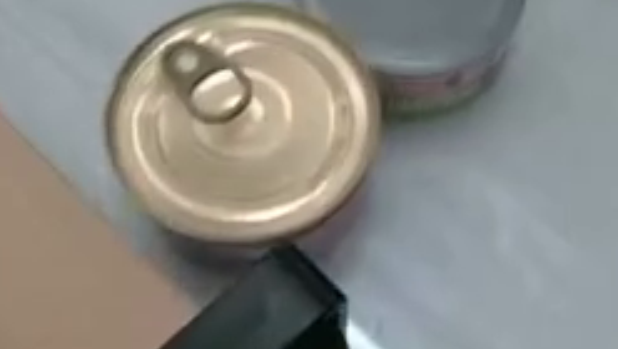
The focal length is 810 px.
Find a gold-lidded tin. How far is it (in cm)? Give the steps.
Location: (245, 123)
Opposite edges: (142, 210), (341, 40)
Size in pixels = √((341 - 142)² + (210 - 40)²) = 262 px
Real size ≈ 8.2 cm
Distance from the camera = focal length · real size / size in pixels = 810 · 8.2 / 262 = 25.4 cm
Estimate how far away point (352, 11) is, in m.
0.285
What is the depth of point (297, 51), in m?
0.258
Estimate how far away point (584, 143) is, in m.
0.313
